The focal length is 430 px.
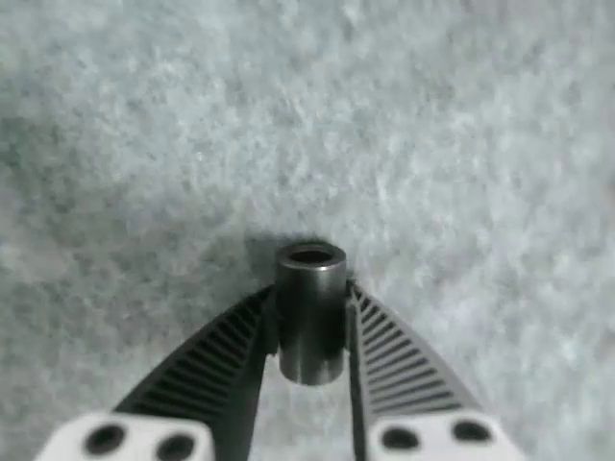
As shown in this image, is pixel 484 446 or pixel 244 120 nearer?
pixel 484 446

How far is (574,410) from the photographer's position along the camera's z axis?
12.9 centimetres

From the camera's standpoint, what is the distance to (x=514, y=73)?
0.10 metres

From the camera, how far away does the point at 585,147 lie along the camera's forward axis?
0.10 metres

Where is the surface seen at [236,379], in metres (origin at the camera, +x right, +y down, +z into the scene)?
(-0.015, 0.032, 0.092)

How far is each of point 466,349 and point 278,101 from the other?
0.09m

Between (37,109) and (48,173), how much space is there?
0.63 inches

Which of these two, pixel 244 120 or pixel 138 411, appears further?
pixel 244 120

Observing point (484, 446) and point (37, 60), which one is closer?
point (484, 446)

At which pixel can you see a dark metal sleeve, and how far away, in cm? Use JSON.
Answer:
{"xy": [309, 311], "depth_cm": 10.6}

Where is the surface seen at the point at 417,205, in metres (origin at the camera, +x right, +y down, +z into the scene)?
(0.027, -0.007, 0.108)

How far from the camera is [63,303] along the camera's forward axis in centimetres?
12.7

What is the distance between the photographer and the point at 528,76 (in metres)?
0.10

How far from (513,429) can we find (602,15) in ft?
0.38

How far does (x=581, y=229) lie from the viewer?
0.354 feet

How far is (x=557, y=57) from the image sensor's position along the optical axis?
94 millimetres

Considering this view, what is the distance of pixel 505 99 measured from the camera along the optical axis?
98mm

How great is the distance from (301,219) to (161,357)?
2.46 inches
